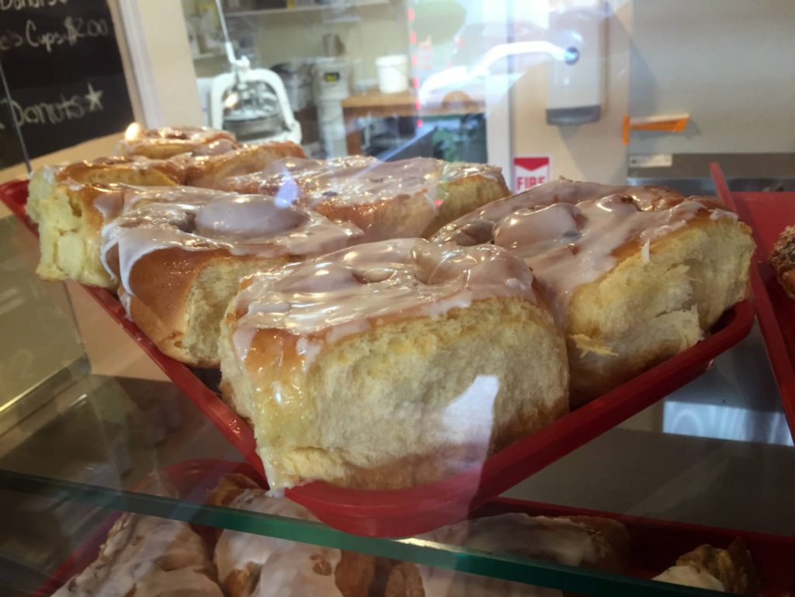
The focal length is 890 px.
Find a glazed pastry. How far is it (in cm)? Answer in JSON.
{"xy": [390, 363], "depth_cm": 28.1}
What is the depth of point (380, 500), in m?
0.271
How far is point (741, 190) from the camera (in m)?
0.398
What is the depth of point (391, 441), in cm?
28.5
